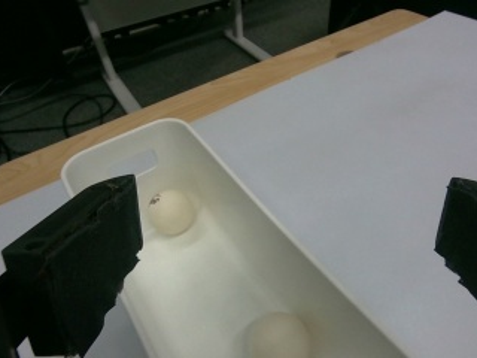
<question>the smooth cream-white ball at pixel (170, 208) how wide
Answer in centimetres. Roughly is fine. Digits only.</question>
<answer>4</answer>
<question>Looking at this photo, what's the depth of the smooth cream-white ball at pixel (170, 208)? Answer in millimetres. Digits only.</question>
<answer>277</answer>
